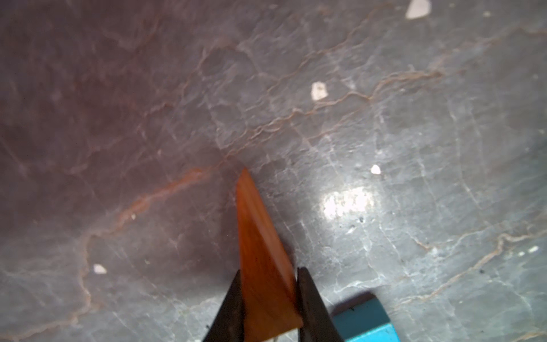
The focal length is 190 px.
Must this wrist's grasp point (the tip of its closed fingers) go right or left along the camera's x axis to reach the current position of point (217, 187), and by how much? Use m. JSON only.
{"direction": "left", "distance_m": 0.027}

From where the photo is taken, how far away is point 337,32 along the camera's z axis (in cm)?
7.9

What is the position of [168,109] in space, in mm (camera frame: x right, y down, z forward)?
(-46, -25, 86)

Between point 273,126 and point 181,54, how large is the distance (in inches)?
1.88

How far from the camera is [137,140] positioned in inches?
3.52

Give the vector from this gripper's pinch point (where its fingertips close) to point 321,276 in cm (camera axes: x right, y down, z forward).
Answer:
(2.7, 0.4, 0.9)

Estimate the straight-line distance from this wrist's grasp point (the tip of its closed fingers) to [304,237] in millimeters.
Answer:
25

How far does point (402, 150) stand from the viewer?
0.293 ft

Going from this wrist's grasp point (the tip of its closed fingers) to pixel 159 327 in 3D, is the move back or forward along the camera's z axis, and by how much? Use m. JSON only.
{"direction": "forward", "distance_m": 0.018}

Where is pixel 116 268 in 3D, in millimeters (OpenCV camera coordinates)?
(-85, 51, 105)

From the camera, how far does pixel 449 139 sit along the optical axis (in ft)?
0.288

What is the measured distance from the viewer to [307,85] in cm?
8.3

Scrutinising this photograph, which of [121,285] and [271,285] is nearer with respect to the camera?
[271,285]

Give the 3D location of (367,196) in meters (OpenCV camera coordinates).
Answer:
(0.047, 0.012, 0.094)

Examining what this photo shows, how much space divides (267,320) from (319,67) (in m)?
0.097

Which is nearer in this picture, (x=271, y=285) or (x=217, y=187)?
(x=271, y=285)

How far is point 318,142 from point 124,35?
0.093 m

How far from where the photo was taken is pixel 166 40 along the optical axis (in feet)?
0.263

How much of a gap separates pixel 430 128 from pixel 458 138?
14 mm

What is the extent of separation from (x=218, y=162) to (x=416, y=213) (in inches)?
3.97

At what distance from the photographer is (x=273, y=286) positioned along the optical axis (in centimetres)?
7.1

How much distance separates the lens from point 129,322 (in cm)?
11.3

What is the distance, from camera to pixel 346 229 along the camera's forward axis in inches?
3.87

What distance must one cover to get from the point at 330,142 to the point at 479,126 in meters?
0.067
